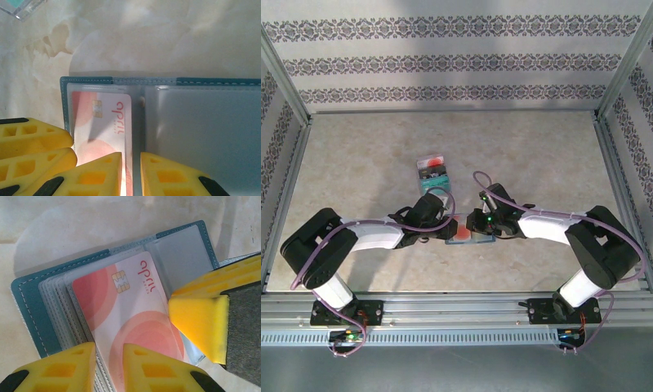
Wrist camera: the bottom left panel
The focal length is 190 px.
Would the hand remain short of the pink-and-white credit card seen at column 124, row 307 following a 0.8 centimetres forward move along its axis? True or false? True
